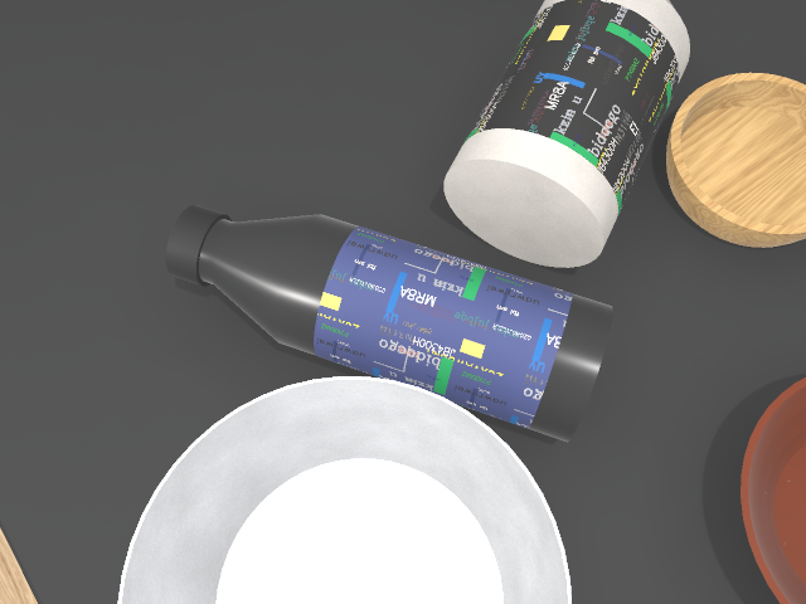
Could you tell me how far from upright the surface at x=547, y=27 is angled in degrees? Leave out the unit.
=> 47
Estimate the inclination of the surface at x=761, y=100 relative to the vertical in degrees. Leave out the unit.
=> 13
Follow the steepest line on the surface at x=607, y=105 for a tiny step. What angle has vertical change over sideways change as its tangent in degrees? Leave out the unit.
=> 23
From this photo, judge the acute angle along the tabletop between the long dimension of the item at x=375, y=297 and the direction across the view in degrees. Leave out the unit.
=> 20
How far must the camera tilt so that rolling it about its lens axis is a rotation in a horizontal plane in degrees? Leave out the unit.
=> 23
